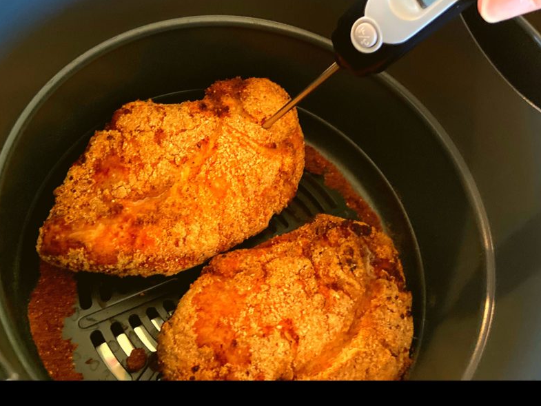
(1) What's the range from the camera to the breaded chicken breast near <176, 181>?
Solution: The breaded chicken breast near <176, 181> sits 30.1 centimeters from the camera.
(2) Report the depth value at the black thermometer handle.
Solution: From the viewpoint of this photo, the black thermometer handle is 25.5 centimeters away.
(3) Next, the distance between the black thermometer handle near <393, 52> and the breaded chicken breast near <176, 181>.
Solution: A string stretched from the black thermometer handle near <393, 52> to the breaded chicken breast near <176, 181> would measure 11.0 centimeters.
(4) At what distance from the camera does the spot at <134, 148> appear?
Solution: Along the camera's viewing axis, the spot at <134, 148> is 30.5 centimeters out.
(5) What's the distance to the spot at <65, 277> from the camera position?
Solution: The spot at <65, 277> is at a depth of 30.8 centimeters.
